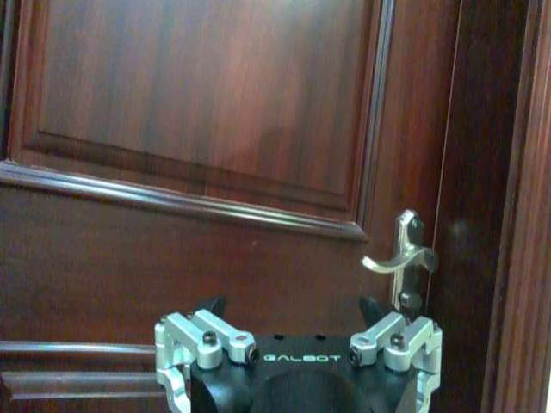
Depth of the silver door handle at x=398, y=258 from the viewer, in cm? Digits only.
36.5
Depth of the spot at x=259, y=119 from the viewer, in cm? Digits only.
34.9
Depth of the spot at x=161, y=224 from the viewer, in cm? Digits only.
32.1
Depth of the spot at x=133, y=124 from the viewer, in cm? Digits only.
31.0
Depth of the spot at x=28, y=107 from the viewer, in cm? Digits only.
28.3
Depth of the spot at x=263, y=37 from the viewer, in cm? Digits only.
34.6
